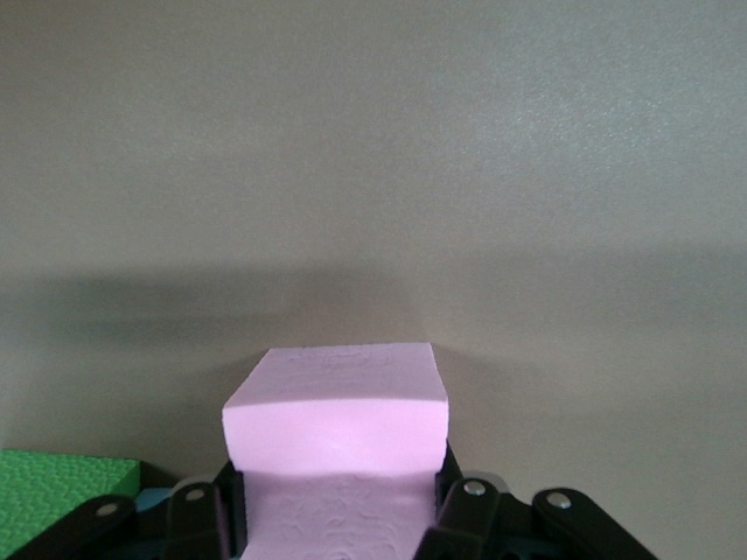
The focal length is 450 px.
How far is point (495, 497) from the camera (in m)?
0.11
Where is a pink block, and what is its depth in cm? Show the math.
Position in the image: (339, 407)
Edge pixels: (222, 410), (448, 410)
Size in the image = 448 - 222 = 226 px
True size ≈ 6.0 cm
Distance from the camera = focal length * true size / size in the image = 450 * 6.0 / 226 = 11.9 cm
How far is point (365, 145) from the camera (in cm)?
16.3
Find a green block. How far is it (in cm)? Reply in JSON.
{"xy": [58, 496], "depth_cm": 16.6}
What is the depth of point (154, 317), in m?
0.18
